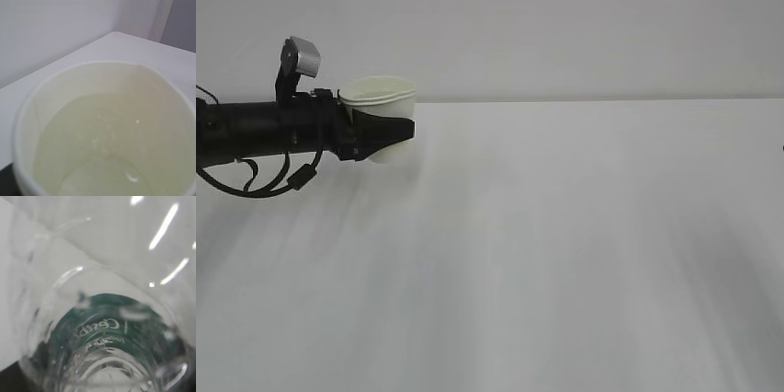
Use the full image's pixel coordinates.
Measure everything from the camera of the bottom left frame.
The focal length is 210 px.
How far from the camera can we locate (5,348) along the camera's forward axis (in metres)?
0.312

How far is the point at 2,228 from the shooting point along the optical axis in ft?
1.512

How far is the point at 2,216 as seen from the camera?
485mm

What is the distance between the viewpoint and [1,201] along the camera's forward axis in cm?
51.6

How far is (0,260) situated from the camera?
405 millimetres
